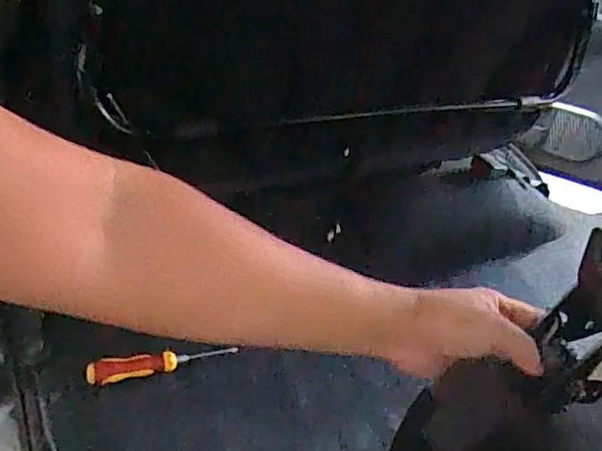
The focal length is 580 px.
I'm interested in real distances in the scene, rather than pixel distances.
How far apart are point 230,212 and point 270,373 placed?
504mm

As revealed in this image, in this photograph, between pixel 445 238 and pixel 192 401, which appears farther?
pixel 445 238

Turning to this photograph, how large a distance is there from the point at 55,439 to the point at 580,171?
6.084 feet

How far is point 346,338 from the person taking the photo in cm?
44.0

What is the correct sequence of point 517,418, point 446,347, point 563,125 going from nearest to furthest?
point 446,347 → point 517,418 → point 563,125

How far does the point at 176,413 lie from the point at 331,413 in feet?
0.688

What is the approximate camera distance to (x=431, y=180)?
3.541 feet

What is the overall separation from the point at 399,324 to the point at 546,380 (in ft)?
0.456

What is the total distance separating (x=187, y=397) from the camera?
0.802 metres

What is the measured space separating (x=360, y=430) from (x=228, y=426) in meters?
0.177

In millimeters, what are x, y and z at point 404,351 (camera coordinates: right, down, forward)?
(81, 99, 455)

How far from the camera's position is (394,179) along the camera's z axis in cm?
107.2

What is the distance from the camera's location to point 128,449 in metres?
0.730

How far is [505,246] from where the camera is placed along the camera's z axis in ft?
3.959

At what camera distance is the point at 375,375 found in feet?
2.731

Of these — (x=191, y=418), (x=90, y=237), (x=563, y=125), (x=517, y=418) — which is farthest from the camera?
(x=563, y=125)

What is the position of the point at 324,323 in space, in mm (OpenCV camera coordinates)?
(17, 73, 434)

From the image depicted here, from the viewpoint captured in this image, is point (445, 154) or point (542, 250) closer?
point (445, 154)

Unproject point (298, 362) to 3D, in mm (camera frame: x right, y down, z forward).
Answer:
(-4, 200, 850)

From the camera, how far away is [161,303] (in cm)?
37.1

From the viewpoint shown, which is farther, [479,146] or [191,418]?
[479,146]

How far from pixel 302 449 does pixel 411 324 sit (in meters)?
0.376

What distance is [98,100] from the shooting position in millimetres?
623
